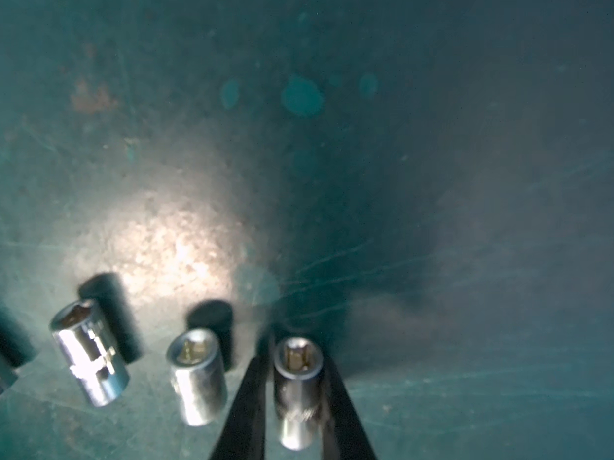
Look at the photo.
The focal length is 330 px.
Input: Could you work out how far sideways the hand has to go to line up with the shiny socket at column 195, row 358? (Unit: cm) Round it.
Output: My estimate is 2 centimetres to the left.
